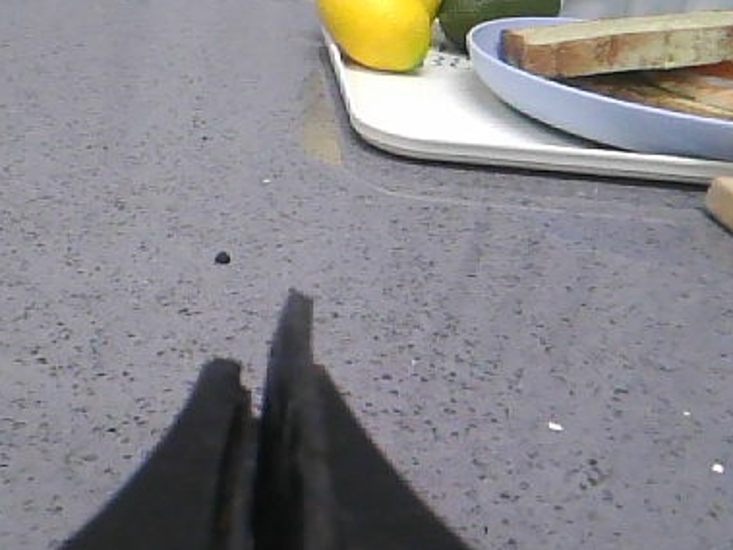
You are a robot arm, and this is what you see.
The scene depth at the point at (x=229, y=196) is 385 millimetres.
Between the point at (x=111, y=492) and the point at (x=486, y=177), the one that comes first in depth is the point at (x=111, y=492).
Weighing the point at (x=465, y=30) against the point at (x=109, y=392) for camera distance, the nearer is the point at (x=109, y=392).
Relative to the camera, the point at (x=68, y=262) sits at a depth of 317 millimetres.
Seen from the camera, the point at (x=341, y=47) lies at a depth of 579 millimetres.
